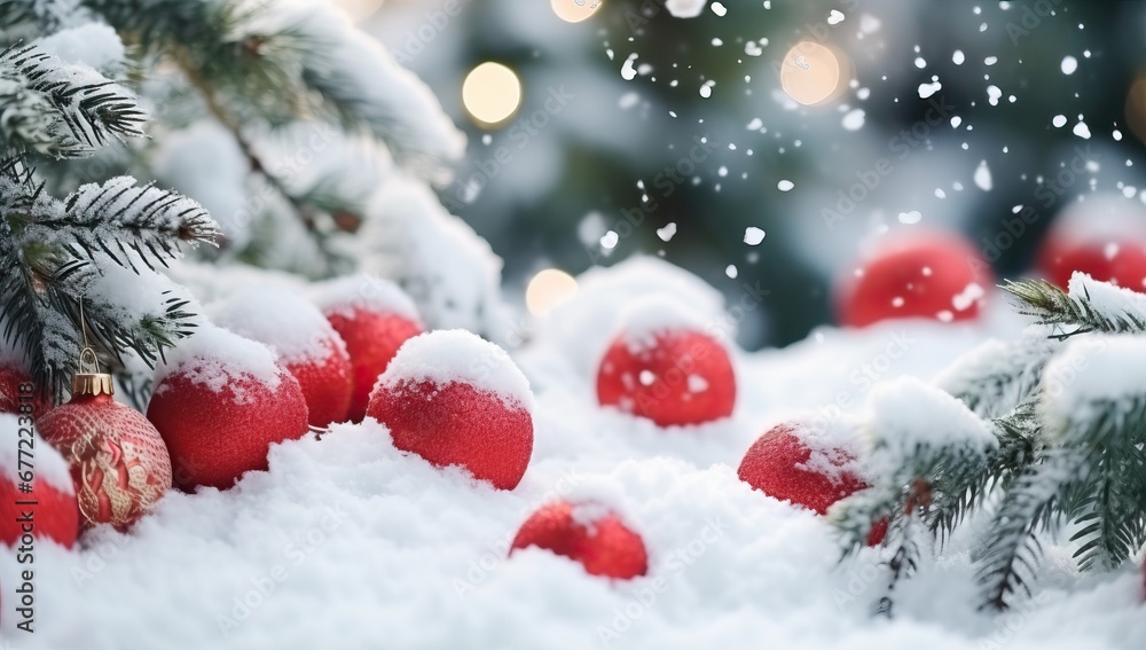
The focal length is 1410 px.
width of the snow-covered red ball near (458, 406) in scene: 7.5 centimetres
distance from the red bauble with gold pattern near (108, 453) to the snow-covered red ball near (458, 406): 14.9 centimetres
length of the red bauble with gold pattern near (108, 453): 6.3 centimetres
